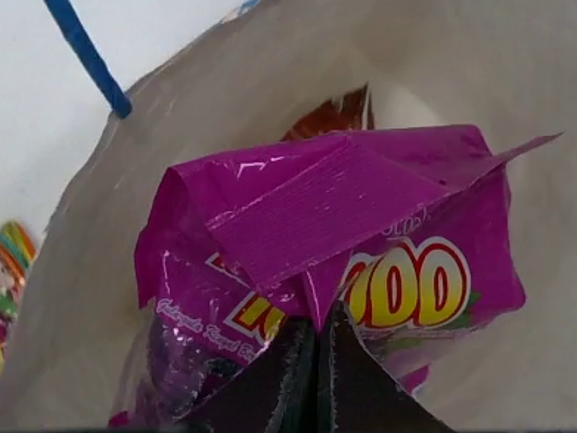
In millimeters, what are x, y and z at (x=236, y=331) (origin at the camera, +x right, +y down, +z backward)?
(-12, 27, -137)

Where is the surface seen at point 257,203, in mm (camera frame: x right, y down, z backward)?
(-7, -3, -132)

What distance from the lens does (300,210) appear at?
12.9cm

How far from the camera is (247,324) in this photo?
13.7cm

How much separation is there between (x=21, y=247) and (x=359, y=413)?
0.40m

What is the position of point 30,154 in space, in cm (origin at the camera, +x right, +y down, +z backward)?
(-19.1, -4.6, -45.2)

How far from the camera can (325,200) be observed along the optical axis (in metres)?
0.13

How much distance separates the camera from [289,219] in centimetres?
12.9

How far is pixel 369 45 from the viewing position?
39.3 cm

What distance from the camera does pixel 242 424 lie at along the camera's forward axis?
0.08 metres

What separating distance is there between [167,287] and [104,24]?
402 mm

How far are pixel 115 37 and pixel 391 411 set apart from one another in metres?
0.46

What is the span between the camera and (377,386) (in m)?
0.09

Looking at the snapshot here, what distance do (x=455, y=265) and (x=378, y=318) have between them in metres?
0.03

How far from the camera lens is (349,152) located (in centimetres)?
13.4

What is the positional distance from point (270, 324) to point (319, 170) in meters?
0.04

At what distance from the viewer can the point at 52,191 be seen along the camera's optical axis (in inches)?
17.74
